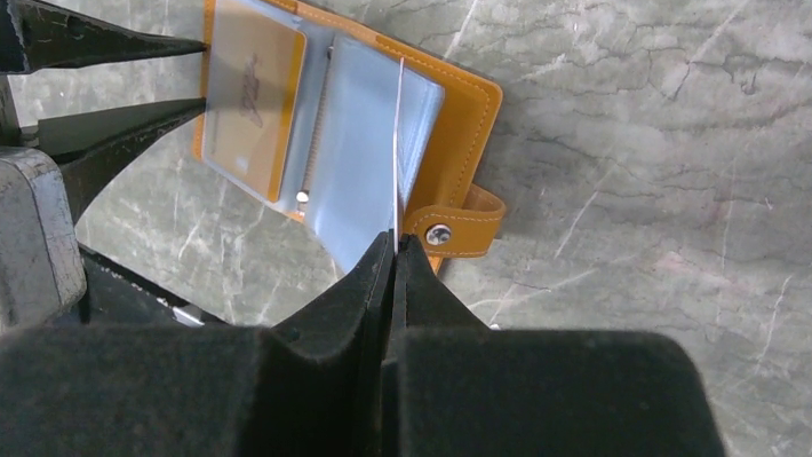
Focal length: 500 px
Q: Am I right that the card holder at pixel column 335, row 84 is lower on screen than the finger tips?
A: no
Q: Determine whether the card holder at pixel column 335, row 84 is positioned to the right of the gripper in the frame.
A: no
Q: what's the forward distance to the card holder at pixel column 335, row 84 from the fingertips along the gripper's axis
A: 7.8 cm
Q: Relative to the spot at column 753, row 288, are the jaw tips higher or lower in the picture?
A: higher
